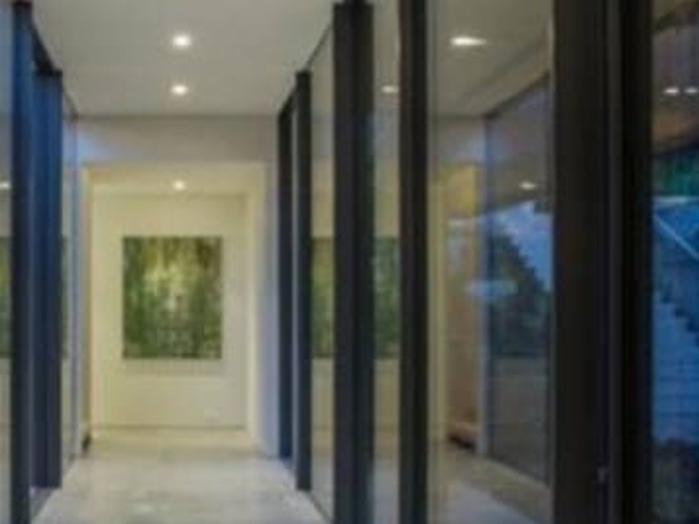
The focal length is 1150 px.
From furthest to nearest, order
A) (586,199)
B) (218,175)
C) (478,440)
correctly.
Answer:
(218,175), (478,440), (586,199)

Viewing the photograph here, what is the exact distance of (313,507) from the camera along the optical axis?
8854mm

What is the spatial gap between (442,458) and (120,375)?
35.9ft

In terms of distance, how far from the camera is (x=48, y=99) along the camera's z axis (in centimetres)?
931

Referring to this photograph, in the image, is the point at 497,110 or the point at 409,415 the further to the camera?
the point at 409,415

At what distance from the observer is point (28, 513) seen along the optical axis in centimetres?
732

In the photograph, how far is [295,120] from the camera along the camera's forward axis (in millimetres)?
10512

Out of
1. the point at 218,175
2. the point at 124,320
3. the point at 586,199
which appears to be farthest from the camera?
the point at 124,320

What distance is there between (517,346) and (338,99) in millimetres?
3877

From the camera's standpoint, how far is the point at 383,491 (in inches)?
263

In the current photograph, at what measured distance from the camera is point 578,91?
3.37m

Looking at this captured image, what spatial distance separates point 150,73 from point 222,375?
6599mm

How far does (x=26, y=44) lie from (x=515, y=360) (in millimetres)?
4599

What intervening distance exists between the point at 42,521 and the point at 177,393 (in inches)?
298

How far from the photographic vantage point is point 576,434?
332 centimetres

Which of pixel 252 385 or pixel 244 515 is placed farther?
pixel 252 385

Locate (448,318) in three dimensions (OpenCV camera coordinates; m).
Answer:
(0.40, 0.25, 4.99)

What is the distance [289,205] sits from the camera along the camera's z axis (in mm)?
11170

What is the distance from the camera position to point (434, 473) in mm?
5212

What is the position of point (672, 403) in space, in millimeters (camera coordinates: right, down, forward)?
(777, 352, 2978)

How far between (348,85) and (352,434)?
7.38 feet

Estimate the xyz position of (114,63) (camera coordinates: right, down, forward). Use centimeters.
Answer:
(-192, -162, 925)

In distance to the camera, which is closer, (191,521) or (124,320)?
(191,521)
